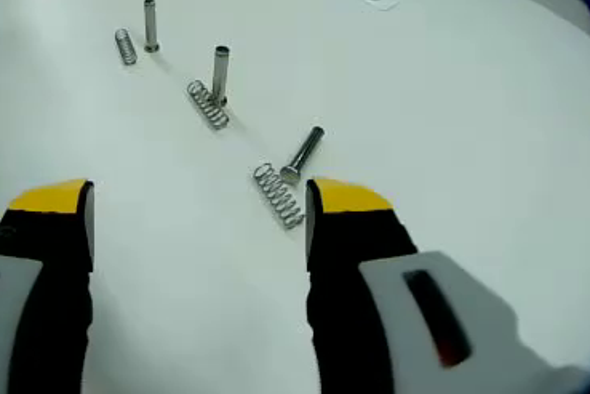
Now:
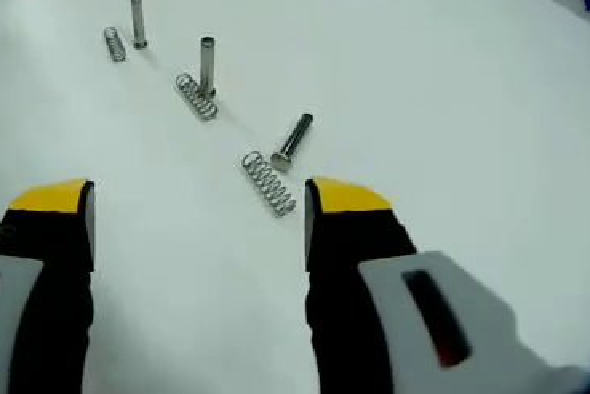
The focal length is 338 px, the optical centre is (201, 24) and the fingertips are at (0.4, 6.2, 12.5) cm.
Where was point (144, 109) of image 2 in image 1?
[154, 115]
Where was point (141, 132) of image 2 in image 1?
[150, 138]
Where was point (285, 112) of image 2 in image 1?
[297, 125]
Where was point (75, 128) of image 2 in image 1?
[83, 131]
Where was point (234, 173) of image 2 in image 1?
[243, 184]
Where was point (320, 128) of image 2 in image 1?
[329, 142]
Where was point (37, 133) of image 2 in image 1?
[44, 133]
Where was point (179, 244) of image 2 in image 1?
[186, 252]
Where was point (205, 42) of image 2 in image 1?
[219, 51]
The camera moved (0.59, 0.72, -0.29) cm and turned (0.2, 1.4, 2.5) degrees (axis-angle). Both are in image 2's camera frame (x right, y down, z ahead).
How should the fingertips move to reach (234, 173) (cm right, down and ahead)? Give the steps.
Same point in image 1: (243, 184)
Lens distortion: too large to triangulate
Estimated depth ≈ 23.0 cm
Right of the camera ≈ 2.4 cm
Down from the camera ≈ 10.9 cm
From the fingertips = (right, down, depth) − fingertips = (2.4, 10.9, 23.0) − (0.4, 6.2, 12.5) = (2.0, 4.7, 10.5) cm
Between the fingers? no
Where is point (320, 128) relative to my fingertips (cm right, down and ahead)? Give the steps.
Same point in image 1: (329, 142)
Lens distortion: too large to triangulate
Estimated depth ≈ 26.6 cm
Right of the camera ≈ 10.1 cm
Down from the camera ≈ 8.9 cm
From the fingertips = (right, down, depth) − fingertips = (10.1, 8.9, 26.6) − (0.4, 6.2, 12.5) = (9.7, 2.7, 14.1) cm
Between the fingers? no
